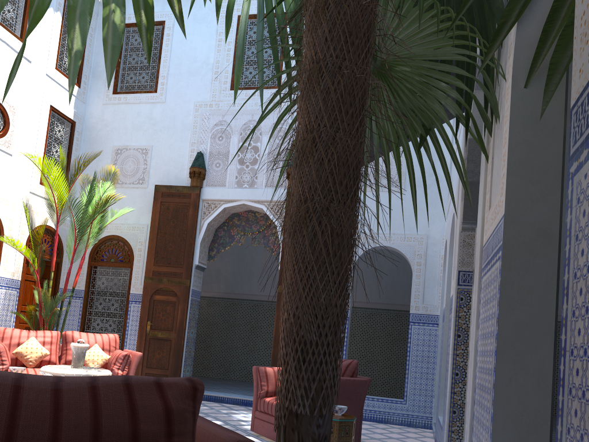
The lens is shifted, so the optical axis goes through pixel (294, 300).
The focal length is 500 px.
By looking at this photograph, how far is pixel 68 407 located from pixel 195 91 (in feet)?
20.2

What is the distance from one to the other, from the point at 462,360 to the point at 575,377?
242 cm

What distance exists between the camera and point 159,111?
6.37m

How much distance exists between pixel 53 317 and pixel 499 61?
5030 millimetres

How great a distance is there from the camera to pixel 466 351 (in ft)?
10.0

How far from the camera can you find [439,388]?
431 cm

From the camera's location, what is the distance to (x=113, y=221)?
6.36 meters

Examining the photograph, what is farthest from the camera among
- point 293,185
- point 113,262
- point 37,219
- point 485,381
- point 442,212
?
point 113,262

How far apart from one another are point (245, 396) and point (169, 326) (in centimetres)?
121

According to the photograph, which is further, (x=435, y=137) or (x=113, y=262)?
(x=113, y=262)

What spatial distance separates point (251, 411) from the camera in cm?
541

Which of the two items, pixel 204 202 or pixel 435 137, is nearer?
pixel 435 137

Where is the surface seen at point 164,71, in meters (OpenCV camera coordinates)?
(-1.66, -2.92, 6.41)

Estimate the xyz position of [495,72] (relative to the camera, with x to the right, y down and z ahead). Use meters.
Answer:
(0.77, -0.87, 1.92)

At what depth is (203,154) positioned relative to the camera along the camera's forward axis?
616 cm

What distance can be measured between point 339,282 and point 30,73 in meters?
6.12

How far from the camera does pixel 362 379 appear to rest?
382 cm

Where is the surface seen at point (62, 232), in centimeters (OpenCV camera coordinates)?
(-292, -85, 634)

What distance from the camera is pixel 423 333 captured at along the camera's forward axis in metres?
5.34

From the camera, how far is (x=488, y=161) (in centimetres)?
195

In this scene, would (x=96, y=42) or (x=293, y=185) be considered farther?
(x=96, y=42)

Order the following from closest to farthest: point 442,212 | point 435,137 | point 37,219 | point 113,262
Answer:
point 435,137
point 442,212
point 37,219
point 113,262

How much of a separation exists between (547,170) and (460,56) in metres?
0.61
